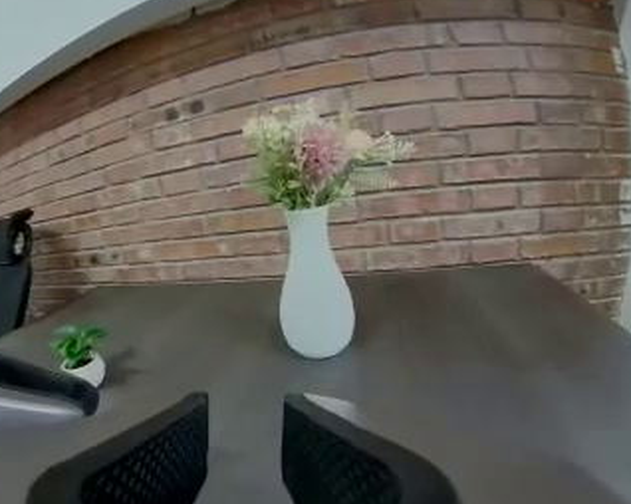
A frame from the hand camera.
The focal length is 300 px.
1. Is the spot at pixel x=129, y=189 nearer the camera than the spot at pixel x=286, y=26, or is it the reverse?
the spot at pixel x=286, y=26
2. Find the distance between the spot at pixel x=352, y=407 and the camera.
314 mm
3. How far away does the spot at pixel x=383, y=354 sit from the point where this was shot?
405 mm
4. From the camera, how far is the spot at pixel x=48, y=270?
811 mm
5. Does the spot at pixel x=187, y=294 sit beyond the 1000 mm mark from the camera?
no
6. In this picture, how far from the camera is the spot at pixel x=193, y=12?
566 mm
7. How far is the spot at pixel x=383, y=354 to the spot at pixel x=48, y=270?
1123 mm
